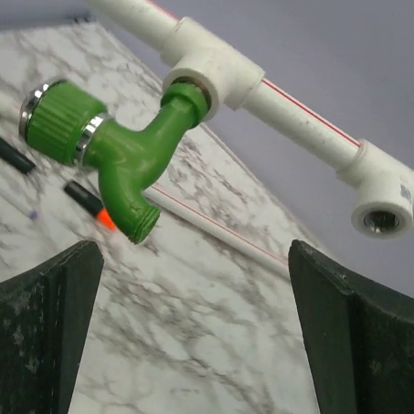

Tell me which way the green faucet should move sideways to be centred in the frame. right
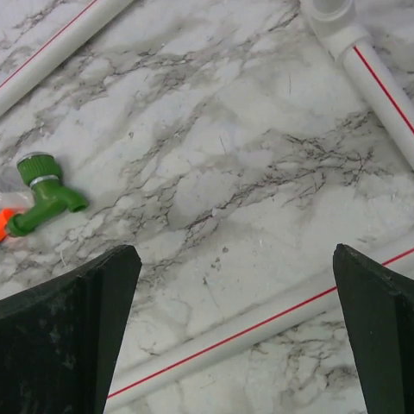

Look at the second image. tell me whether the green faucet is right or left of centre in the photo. left
